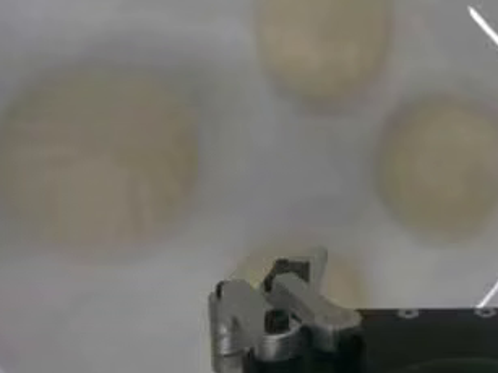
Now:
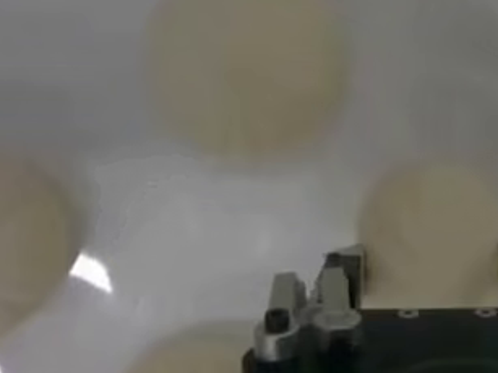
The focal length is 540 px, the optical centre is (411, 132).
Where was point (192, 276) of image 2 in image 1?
[286, 199]
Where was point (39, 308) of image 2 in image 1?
[168, 226]
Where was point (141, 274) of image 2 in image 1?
[247, 198]
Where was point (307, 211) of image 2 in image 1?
[369, 148]
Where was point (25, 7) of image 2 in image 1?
out of view
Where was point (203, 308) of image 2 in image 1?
[296, 226]
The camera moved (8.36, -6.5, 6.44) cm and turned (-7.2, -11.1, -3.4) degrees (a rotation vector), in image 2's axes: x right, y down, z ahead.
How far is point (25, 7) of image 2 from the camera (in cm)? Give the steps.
Same point in image 1: out of view, so can't triangulate
Depth by eye ≈ 23.6 cm
